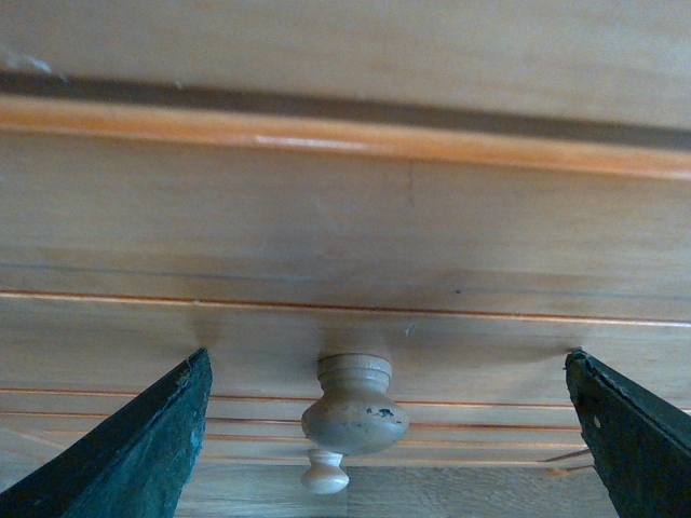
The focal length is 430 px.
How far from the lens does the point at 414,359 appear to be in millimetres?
104

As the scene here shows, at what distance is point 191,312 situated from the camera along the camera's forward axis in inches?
3.27

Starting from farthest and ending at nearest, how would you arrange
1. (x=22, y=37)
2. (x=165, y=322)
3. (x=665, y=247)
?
1. (x=165, y=322)
2. (x=665, y=247)
3. (x=22, y=37)

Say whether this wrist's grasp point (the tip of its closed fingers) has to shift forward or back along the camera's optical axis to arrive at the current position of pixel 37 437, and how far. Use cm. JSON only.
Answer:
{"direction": "forward", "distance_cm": 9.3}

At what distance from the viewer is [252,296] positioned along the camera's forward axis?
77 mm

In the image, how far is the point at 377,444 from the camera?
0.321ft

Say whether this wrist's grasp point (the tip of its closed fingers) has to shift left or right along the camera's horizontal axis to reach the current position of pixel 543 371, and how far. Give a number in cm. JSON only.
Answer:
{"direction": "right", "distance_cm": 4.3}

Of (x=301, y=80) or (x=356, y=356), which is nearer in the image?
(x=301, y=80)

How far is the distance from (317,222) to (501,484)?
16.74 inches

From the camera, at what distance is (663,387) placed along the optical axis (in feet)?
0.404

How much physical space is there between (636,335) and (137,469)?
0.340ft

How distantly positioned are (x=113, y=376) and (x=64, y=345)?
0.075 ft

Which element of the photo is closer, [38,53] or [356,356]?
[38,53]

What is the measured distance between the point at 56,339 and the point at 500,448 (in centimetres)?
20.8

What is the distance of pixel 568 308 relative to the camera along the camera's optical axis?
0.082m

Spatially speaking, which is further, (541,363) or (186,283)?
(541,363)

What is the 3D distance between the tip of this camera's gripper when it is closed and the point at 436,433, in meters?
0.102

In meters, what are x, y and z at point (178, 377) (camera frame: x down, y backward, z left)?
(0.023, -0.086, 0.034)

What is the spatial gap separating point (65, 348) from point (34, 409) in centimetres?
7.8

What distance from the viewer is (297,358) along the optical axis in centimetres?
10.4

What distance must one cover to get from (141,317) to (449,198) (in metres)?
0.065

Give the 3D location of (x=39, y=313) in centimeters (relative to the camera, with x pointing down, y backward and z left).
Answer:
(1.0, -8.2, 5.9)

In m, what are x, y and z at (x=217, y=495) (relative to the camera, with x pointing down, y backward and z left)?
(0.204, -0.376, 0.114)

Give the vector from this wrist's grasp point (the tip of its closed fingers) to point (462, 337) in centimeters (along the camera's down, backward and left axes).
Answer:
(-0.7, 0.8, -1.7)

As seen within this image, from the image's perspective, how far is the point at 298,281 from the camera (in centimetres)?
7.2

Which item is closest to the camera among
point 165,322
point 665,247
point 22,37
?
point 22,37

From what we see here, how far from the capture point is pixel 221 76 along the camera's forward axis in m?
0.045
